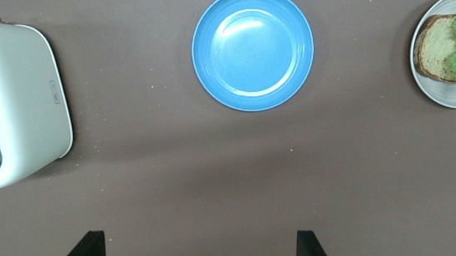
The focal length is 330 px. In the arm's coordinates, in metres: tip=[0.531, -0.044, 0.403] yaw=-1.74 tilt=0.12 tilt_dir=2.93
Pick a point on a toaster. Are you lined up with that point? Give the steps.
Toaster: pixel (11, 113)
Where the gripper would land: (218, 100)
Gap right in the picture ≈ -0.263 m
Gap up in the picture ≈ 0.015 m (as if seen from straight overhead; perspective puts the point's pixel below the landing spot)
Picture right, in the arm's axes = (cos(yaw), sin(yaw)) = (cos(-1.74), sin(-1.74)) = (-0.168, -0.986)
Picture up, in the arm's axes = (-sin(yaw), cos(yaw)) = (0.986, -0.168)
Move = gap right × picture right + gap up × picture up = -0.263 × (-0.168, -0.986) + 0.015 × (0.986, -0.168) = (0.059, 0.257) m
New position = tip + move = (0.531, -0.044) + (0.059, 0.257) = (0.590, 0.213) m
Distance to move = √(0.059² + 0.257²) = 0.264 m
Lined up (within 0.02 m)? 0.264 ≥ 0.02, so no
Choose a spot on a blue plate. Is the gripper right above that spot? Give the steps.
Blue plate: pixel (252, 43)
Where the gripper would land: (218, 100)
Gap right in the picture ≈ 0.058 m
Gap up in the picture ≈ 0.097 m
Picture right, in the arm's axes = (cos(yaw), sin(yaw)) = (cos(-1.74), sin(-1.74)) = (-0.168, -0.986)
Picture up, in the arm's axes = (-sin(yaw), cos(yaw)) = (0.986, -0.168)
Move = gap right × picture right + gap up × picture up = 0.058 × (-0.168, -0.986) + 0.097 × (0.986, -0.168) = (0.086, -0.073) m
New position = tip + move = (0.531, -0.044) + (0.086, -0.073) = (0.617, -0.117) m
Distance to move = √(0.086² + (-0.073)²) = 0.113 m
Lined up (within 0.02 m)? 0.113 ≥ 0.02, so no
